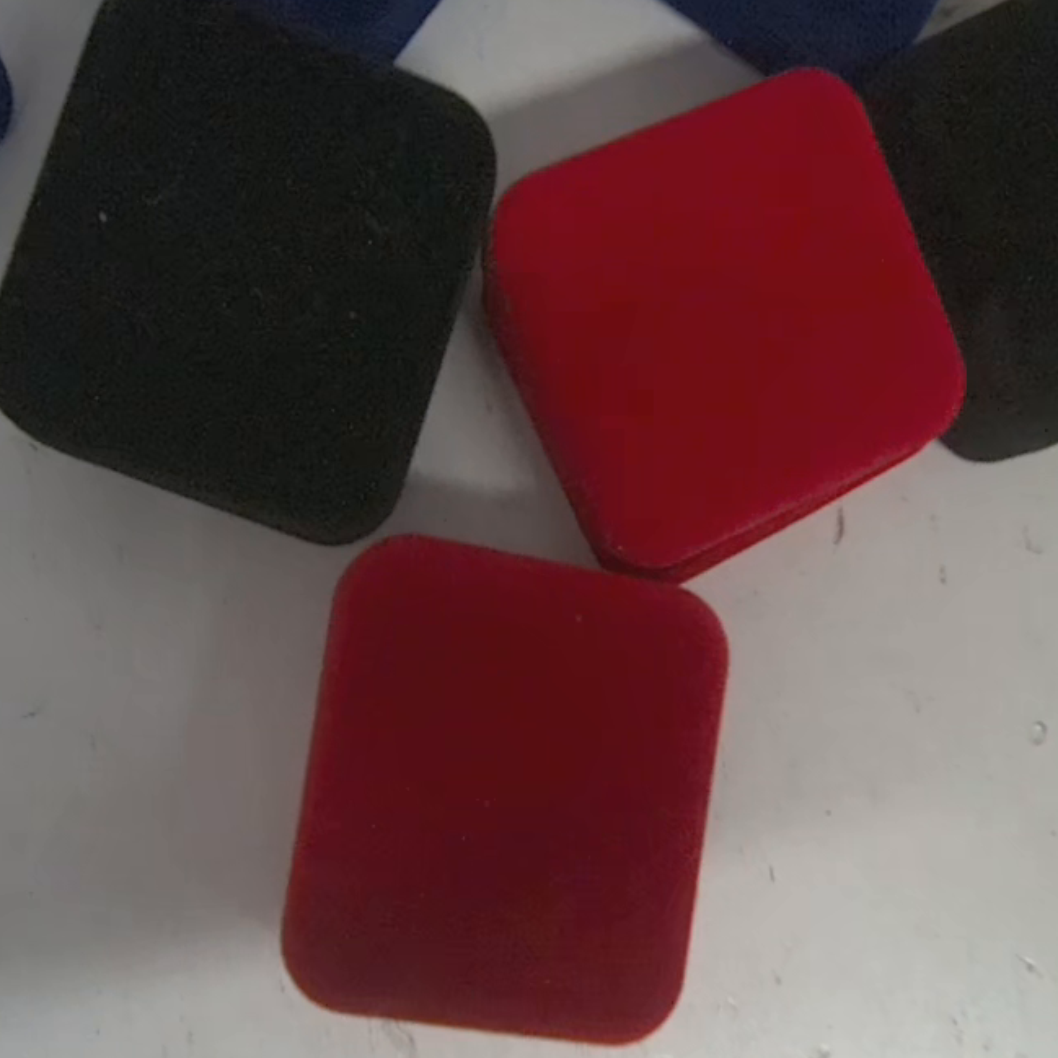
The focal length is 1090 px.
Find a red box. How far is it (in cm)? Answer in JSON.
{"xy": [722, 333], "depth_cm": 15.9}
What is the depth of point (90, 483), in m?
0.161
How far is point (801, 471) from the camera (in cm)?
16.0
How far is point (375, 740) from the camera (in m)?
0.144
